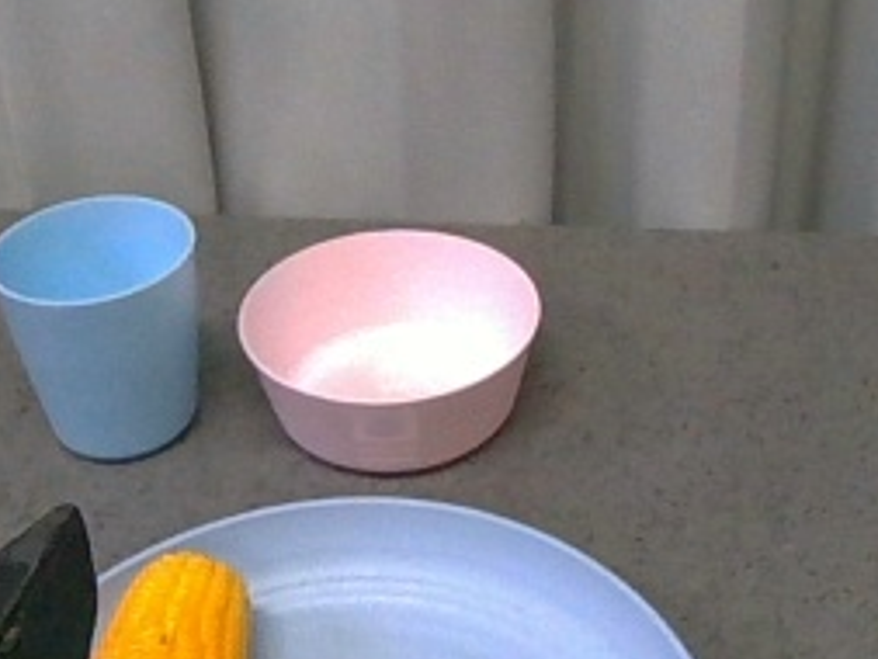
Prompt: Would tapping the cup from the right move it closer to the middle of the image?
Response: no

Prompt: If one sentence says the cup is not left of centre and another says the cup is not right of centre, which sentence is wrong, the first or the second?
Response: the first

